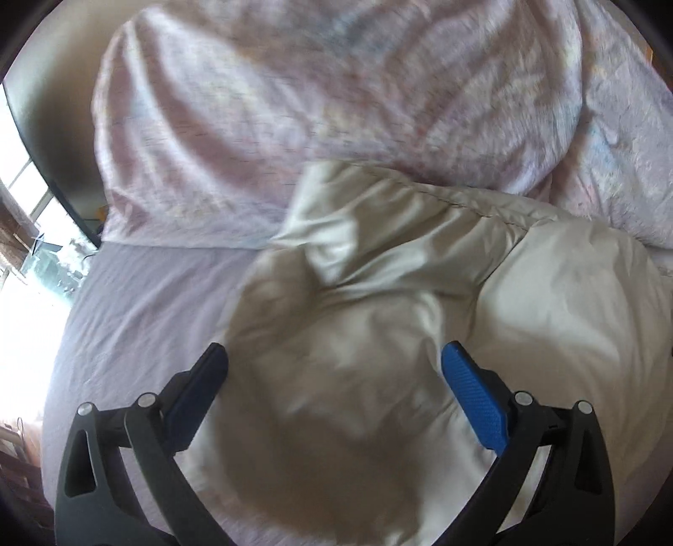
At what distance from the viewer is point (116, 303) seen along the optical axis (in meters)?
0.212

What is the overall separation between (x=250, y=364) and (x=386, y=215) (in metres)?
0.103

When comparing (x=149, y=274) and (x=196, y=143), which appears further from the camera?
(x=149, y=274)

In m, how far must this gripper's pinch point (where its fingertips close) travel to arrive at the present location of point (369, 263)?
0.045

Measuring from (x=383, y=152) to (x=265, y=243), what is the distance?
132 millimetres

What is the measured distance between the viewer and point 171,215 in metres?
0.247

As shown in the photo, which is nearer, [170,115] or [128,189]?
[170,115]

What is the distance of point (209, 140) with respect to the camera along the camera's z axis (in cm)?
18.4

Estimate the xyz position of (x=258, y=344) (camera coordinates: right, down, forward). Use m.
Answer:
(-0.038, 0.035, 0.119)

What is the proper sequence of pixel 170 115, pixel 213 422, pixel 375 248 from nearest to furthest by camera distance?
pixel 213 422 < pixel 375 248 < pixel 170 115

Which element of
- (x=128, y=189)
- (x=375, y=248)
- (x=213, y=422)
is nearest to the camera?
(x=213, y=422)

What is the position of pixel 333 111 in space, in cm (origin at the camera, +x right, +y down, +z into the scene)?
(-0.1, -11.1, 15.3)

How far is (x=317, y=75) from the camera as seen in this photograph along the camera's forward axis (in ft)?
0.453

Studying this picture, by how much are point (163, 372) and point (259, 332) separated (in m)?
0.131

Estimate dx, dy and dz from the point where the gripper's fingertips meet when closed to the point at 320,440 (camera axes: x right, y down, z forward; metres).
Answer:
(-0.006, 0.038, -0.035)

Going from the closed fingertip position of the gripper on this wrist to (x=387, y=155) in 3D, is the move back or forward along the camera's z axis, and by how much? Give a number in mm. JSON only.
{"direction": "forward", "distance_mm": 39}

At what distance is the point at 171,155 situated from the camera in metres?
0.198

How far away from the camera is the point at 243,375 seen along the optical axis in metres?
0.109

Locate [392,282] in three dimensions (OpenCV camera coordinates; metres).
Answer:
(0.030, 0.005, 0.136)

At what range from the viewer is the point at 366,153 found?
6.76 inches

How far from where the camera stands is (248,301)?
5.00 inches

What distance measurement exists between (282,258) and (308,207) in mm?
32

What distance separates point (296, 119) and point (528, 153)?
0.606 ft

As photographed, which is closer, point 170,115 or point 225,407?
point 225,407

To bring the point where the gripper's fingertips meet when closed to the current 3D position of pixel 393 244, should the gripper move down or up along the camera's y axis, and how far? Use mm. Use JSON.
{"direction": "up", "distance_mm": 50}

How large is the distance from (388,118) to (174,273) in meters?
0.238

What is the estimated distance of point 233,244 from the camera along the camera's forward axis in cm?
23.6
